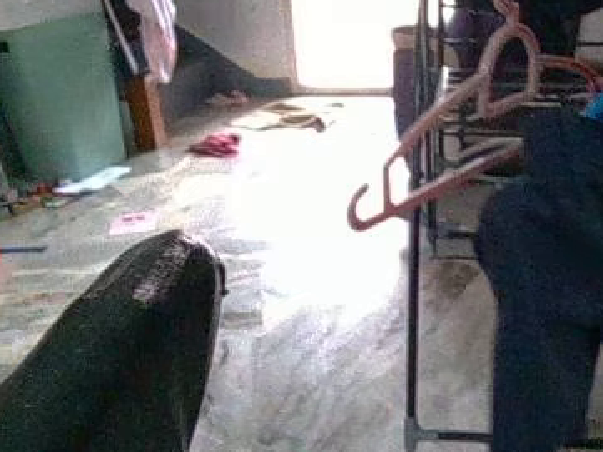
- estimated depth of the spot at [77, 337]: 72 millimetres.
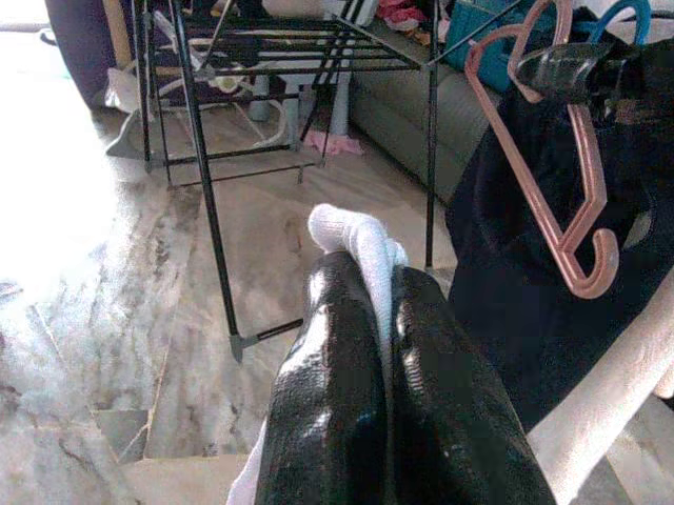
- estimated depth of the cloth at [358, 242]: 81 millimetres.
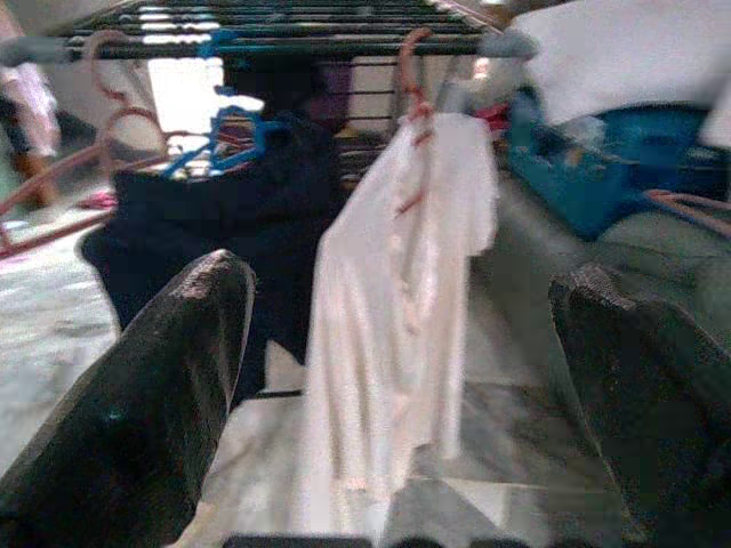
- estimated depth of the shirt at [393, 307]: 481 millimetres.
